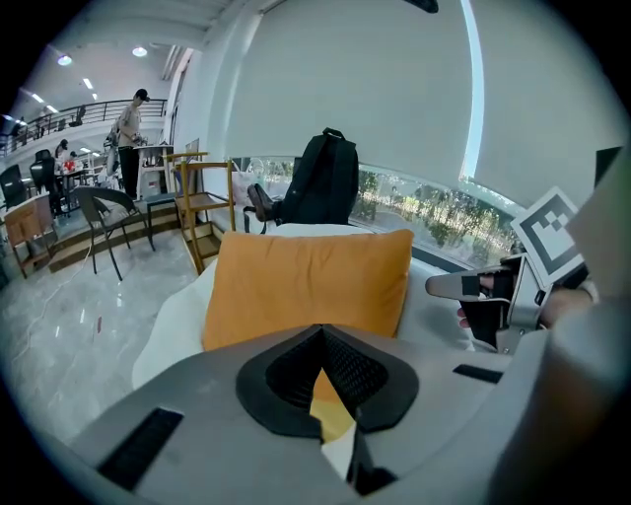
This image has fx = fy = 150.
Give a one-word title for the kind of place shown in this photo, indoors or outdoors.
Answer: Indoors
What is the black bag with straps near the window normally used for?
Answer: Carrying belongings on the back
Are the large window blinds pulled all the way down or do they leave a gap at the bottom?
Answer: The blinds are mostly lowered, leaving a gap at the bottom where greenery shows.
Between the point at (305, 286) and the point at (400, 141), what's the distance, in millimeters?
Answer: 679
